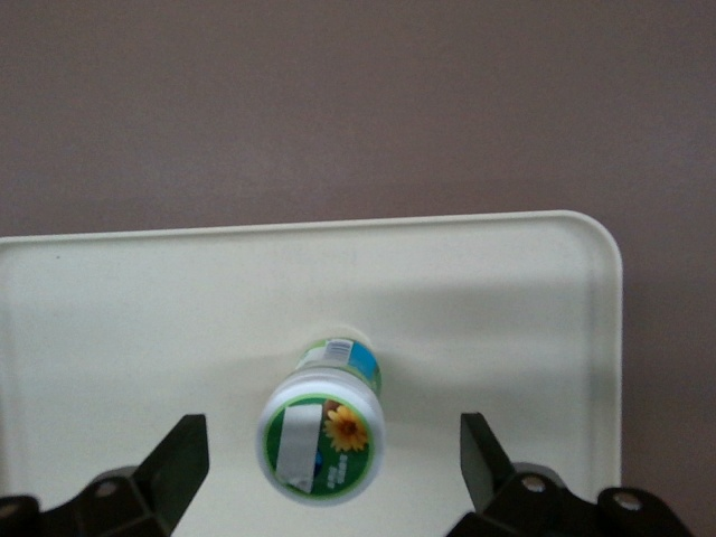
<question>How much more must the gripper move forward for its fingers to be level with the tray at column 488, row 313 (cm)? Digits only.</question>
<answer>10.3</answer>
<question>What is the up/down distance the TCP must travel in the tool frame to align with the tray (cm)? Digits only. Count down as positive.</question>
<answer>-1.4</answer>
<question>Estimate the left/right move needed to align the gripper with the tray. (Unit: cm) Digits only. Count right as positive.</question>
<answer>8.3</answer>
